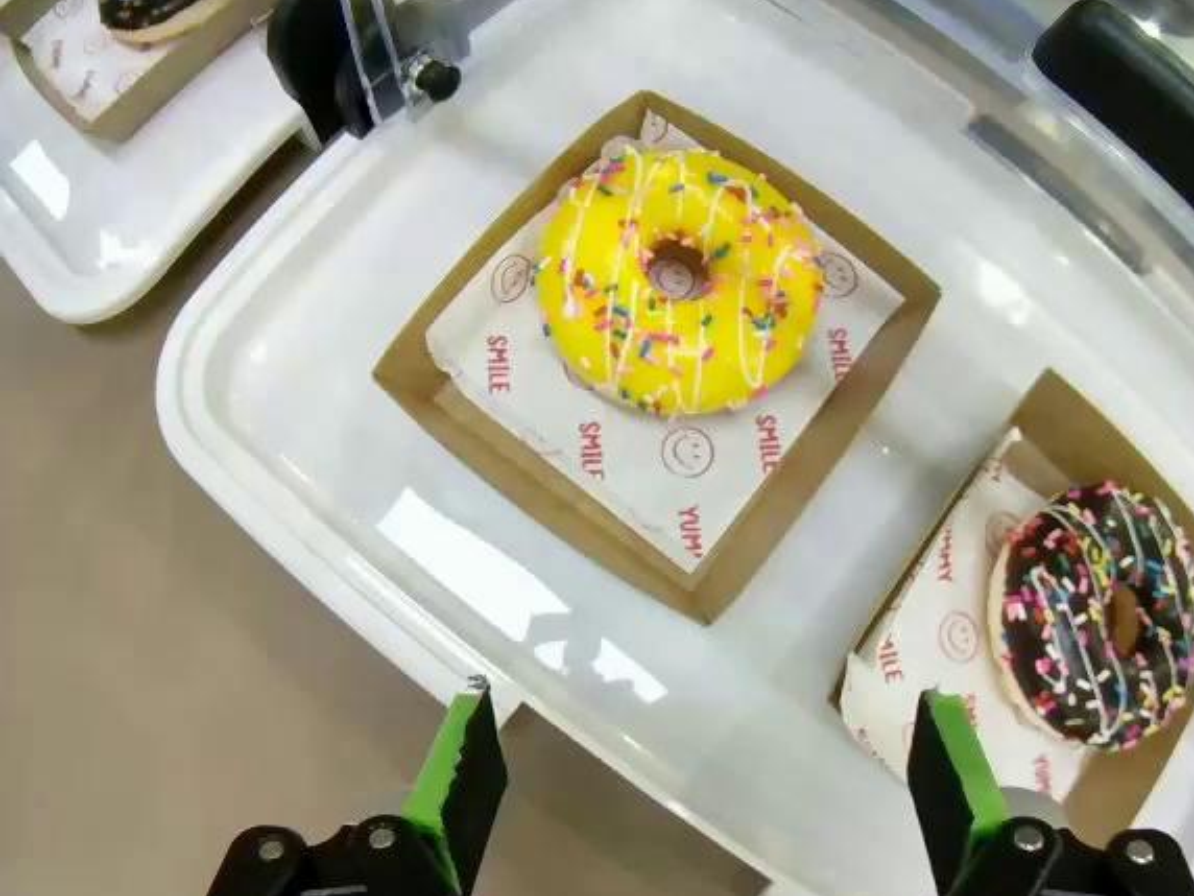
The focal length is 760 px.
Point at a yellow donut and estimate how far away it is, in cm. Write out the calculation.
Position in the image: (706, 354)
Edges: (551, 219), (803, 345)
Size in pixels = sqrt((803 - 551)^2 + (345 - 219)^2) = 282 px
Real size ≈ 9.1 cm
Distance from the camera = focal length * real size / size in pixels = 760 * 9.1 / 282 = 24.5 cm
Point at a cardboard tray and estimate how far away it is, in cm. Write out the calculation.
Position in the image: (410, 376)
Edges: (498, 220), (830, 469)
Size in pixels = sqrt((830 - 498)^2 + (469 - 220)^2) = 415 px
Real size ≈ 13.5 cm
Distance from the camera = focal length * real size / size in pixels = 760 * 13.5 / 415 = 24.7 cm
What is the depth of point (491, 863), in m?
0.232
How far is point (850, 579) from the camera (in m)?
0.253
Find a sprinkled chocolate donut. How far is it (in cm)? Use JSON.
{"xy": [1096, 590], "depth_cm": 22.3}
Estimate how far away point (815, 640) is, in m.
0.248
